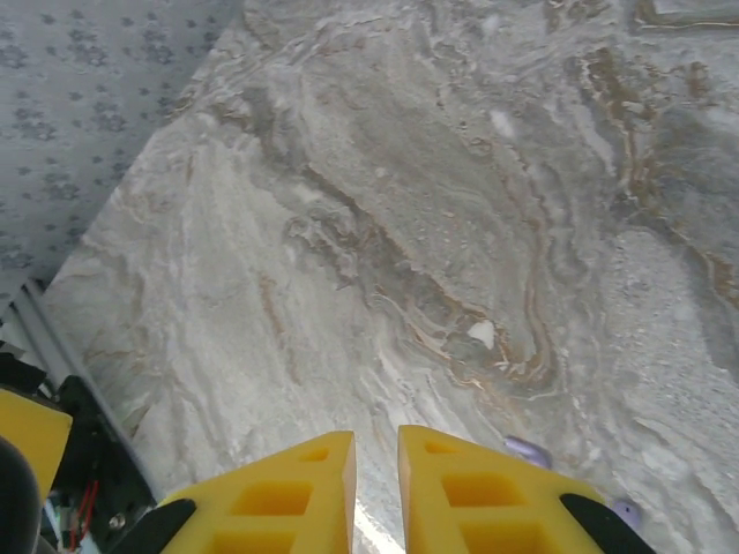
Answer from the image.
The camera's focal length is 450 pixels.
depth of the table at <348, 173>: 43.8 centimeters.
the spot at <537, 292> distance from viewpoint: 32.7 centimeters.
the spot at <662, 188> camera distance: 31.1 centimeters.
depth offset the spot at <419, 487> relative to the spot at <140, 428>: -39.0 centimeters.
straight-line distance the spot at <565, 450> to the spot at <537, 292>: 10.8 centimeters.
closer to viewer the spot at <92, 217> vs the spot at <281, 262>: The spot at <281, 262>.
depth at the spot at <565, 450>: 28.9 centimeters.
